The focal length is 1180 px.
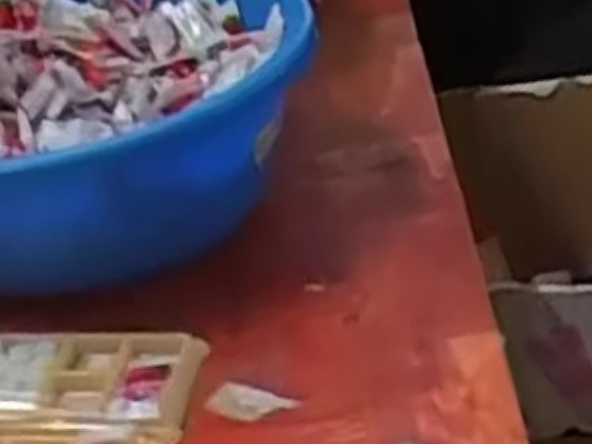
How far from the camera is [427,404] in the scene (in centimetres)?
57.8

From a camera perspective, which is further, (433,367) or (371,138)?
(371,138)

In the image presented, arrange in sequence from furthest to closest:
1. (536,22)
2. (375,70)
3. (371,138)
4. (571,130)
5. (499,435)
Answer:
1. (536,22)
2. (571,130)
3. (375,70)
4. (371,138)
5. (499,435)

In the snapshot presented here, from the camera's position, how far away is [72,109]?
0.75 meters

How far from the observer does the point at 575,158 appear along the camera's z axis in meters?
1.15

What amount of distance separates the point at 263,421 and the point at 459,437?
9.6cm

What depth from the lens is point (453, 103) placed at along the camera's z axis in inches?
43.84

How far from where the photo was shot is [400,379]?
595 mm

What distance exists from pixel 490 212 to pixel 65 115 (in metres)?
0.54

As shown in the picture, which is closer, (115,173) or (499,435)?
(499,435)

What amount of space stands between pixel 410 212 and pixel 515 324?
0.415 feet

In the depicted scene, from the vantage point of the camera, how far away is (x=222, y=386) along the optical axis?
604 millimetres

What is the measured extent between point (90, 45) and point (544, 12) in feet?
2.20

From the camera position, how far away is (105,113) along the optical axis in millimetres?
749

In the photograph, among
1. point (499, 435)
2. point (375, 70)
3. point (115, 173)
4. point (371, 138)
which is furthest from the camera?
point (375, 70)

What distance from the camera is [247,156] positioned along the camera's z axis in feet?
2.23

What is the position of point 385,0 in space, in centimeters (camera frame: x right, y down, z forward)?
(8.1, -20.1, 107.1)

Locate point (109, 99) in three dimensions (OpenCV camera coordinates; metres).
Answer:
(-0.121, -0.079, 0.756)

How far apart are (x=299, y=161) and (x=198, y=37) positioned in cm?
10.9

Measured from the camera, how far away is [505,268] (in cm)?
119.8

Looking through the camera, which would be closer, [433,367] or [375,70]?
[433,367]

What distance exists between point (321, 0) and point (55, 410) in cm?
61.6

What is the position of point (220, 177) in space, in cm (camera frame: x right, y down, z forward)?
(-4.4, -2.6, 67.5)
